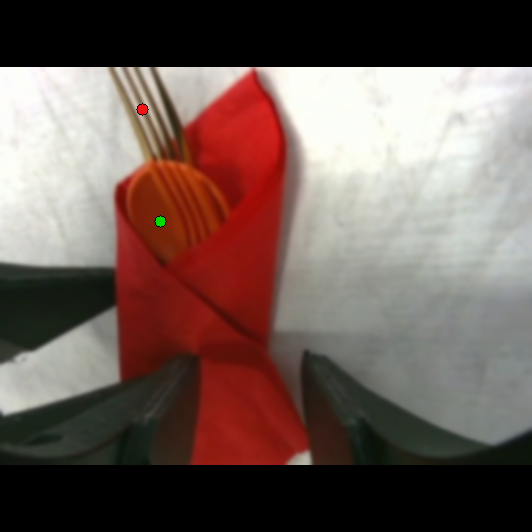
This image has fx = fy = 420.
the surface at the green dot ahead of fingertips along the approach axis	3 cm
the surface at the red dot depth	15 cm
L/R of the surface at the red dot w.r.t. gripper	left
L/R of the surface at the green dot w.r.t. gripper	left
